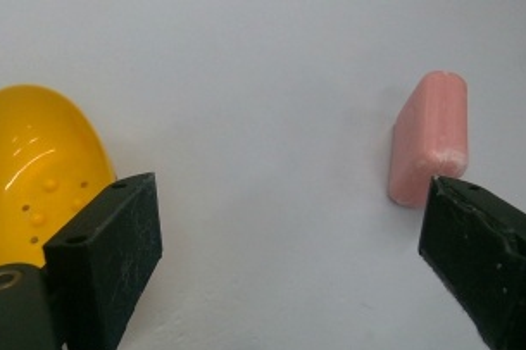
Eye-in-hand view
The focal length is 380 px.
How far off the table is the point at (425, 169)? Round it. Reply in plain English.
Its height is 4 cm.
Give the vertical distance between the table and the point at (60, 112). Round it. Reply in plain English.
Its height is 5 cm.
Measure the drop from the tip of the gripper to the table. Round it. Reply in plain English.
I'd estimate 12 cm.
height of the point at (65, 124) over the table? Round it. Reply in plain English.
Its height is 4 cm.
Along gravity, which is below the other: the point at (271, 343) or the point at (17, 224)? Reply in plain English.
The point at (271, 343) is lower.
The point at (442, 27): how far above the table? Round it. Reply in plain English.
Its height is 0 cm.
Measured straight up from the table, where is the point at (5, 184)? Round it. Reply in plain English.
It's 3 cm up.
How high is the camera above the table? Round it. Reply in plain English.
The camera is at 22 cm.
